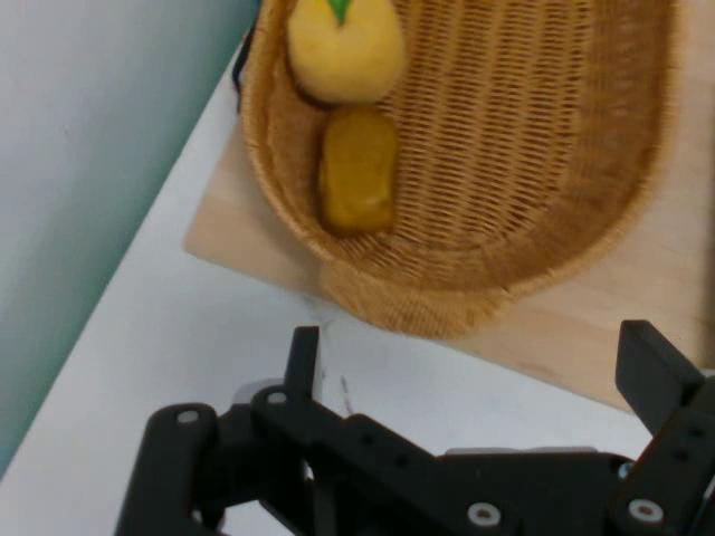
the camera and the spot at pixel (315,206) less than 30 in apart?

yes

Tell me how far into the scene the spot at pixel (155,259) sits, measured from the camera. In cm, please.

50.3

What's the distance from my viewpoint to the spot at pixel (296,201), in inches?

17.7

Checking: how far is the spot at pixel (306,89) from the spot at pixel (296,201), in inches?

3.1

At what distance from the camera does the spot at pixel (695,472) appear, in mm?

101

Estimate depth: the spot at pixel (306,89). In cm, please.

46.3

